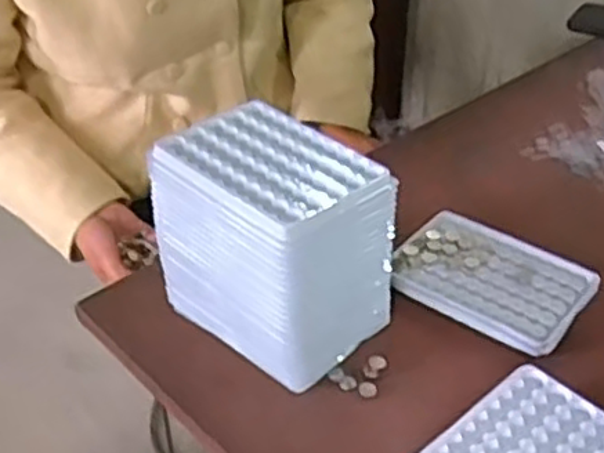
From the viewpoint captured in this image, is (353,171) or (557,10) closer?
(353,171)

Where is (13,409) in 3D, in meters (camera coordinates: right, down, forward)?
(-0.508, 0.322, 1.473)

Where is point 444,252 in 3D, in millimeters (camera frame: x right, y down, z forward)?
(104, 19, 611)

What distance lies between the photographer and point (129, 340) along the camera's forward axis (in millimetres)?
566

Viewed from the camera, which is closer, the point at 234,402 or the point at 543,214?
the point at 234,402

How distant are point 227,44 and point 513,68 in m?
0.556

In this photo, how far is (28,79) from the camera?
96.2 centimetres

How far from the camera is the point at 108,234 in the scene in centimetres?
85.3

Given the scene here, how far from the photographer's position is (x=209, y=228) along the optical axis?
49.8 cm

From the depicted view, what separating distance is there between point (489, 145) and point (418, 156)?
6.6cm

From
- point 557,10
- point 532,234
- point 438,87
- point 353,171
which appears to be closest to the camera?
point 353,171

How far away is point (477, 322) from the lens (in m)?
0.565

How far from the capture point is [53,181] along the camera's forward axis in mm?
863

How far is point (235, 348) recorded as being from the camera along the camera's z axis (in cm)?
55.0

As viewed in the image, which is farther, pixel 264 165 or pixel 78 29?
pixel 78 29

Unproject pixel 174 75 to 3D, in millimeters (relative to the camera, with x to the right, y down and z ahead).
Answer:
(-139, -165, 913)

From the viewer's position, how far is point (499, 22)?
127.7cm

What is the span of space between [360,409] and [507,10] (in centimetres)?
90.5

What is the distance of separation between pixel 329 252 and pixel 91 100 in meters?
0.557

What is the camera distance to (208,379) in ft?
1.743

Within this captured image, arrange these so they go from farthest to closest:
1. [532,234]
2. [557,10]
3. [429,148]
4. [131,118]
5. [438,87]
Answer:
[438,87] → [557,10] → [131,118] → [429,148] → [532,234]

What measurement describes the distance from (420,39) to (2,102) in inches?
30.23

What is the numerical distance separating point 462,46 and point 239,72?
53.7 centimetres
